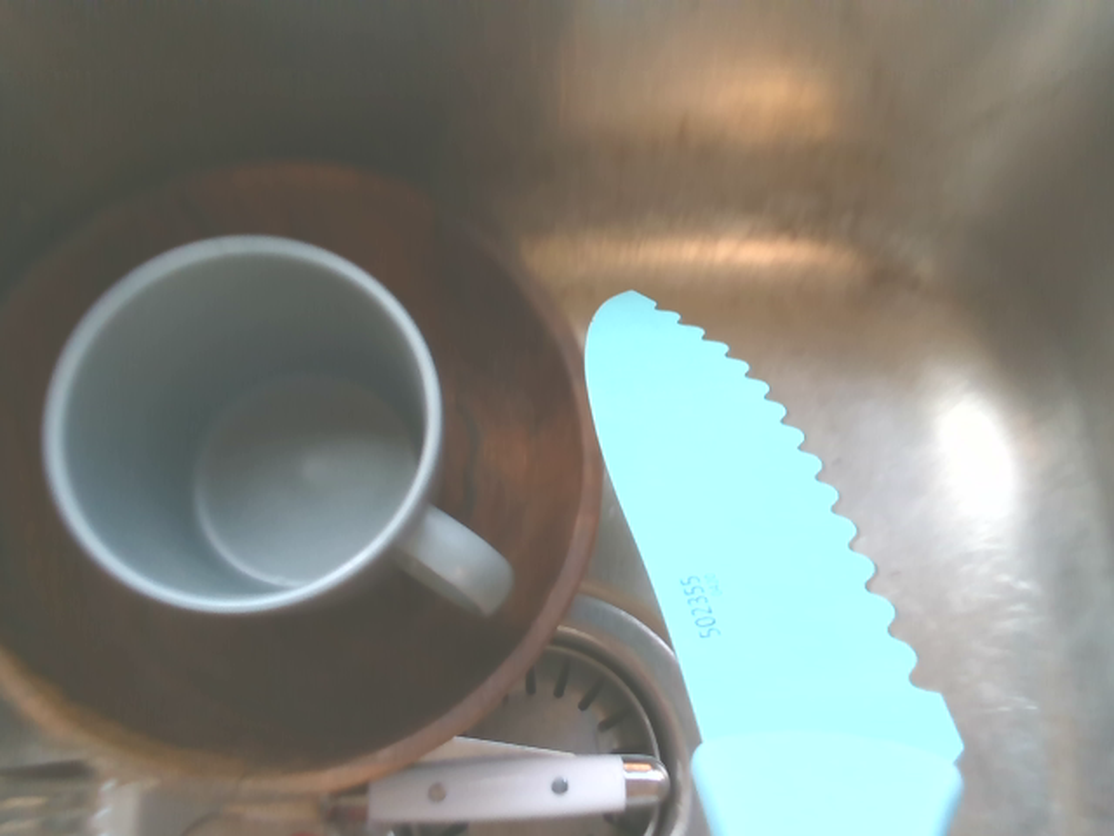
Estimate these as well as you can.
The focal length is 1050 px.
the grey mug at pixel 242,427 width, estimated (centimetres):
9
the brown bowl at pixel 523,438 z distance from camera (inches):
13
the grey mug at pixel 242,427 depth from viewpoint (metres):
0.32
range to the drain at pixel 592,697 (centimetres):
33
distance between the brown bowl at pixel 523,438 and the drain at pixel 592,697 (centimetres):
8
